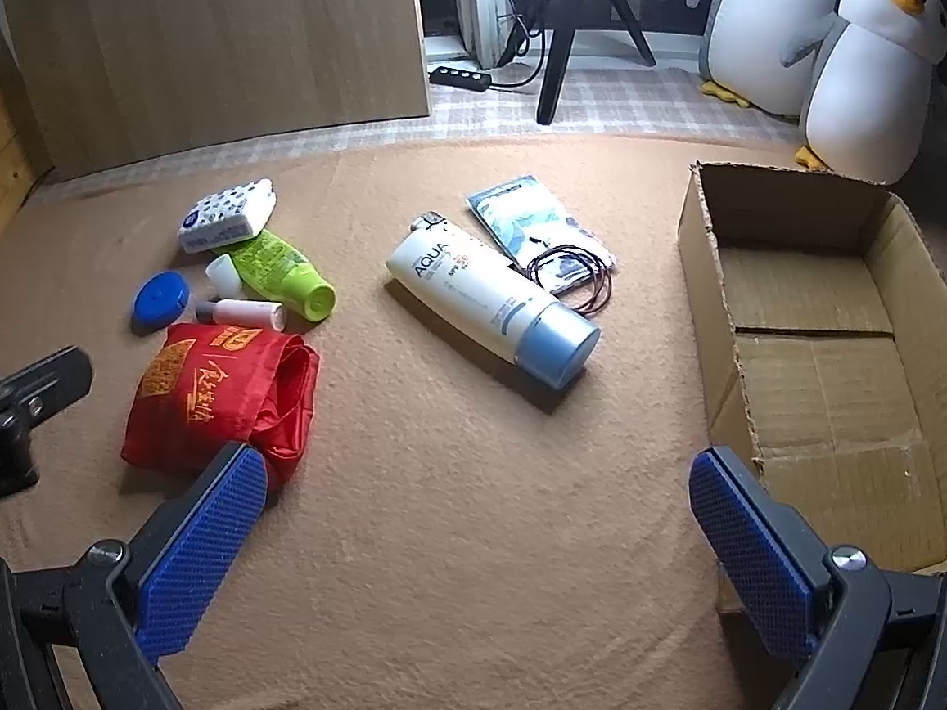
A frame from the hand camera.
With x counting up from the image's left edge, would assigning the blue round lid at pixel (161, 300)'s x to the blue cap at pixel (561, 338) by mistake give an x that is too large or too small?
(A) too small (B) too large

A

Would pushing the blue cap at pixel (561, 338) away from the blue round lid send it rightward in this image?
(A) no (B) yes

B

